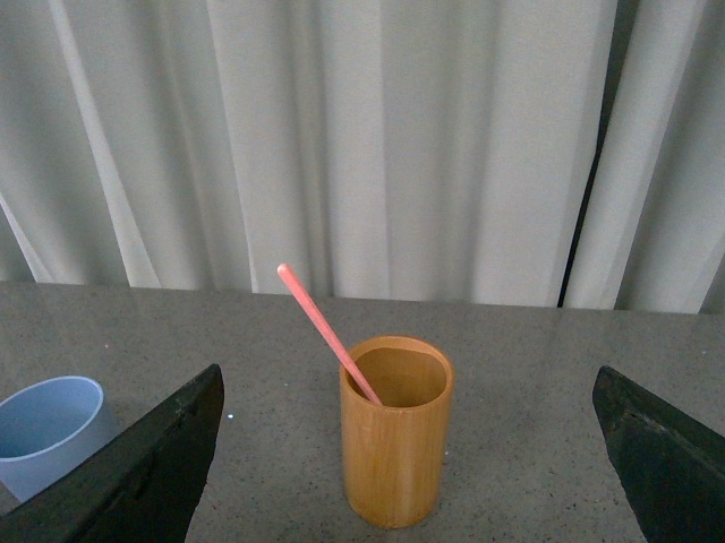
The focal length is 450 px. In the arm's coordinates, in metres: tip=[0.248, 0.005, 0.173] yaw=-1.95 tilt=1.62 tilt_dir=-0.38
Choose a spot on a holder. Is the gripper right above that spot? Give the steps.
Holder: at (397, 454)
Spot straight below the gripper: below the image
Gap right in the image ≈ 0.009 m
Gap up in the image ≈ 0.140 m
Image right, in the arm's axes = (cos(yaw), sin(yaw)) = (cos(-1.95), sin(-1.95)) = (-0.370, -0.929)
Image up, in the arm's axes = (-sin(yaw), cos(yaw)) = (0.929, -0.370)
Move = gap right × image right + gap up × image up = 0.009 × (-0.370, -0.929) + 0.140 × (0.929, -0.370) = (0.127, -0.060) m
New position = tip + move = (0.248, 0.005) + (0.127, -0.060) = (0.375, -0.055) m
Distance to move = √(0.127² + (-0.060)²) = 0.140 m
Lined up (within 0.02 m)? 0.140 ≥ 0.02, so no
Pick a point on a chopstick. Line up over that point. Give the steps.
Chopstick: at (325, 330)
Spot straight below the gripper: below the image
Gap right in the image ≈ -0.038 m
Gap up in the image ≈ 0.177 m
Image right, in the arm's axes = (cos(yaw), sin(yaw)) = (cos(-1.95), sin(-1.95)) = (-0.370, -0.929)
Image up, in the arm's axes = (-sin(yaw), cos(yaw)) = (0.929, -0.370)
Move = gap right × image right + gap up × image up = -0.038 × (-0.370, -0.929) + 0.177 × (0.929, -0.370) = (0.178, -0.030) m
New position = tip + move = (0.248, 0.005) + (0.178, -0.030) = (0.426, -0.025) m
Distance to move = √(0.178² + (-0.030)²) = 0.181 m
Lined up before the move (within 0.02 m)? 0.181 ≥ 0.02, so no
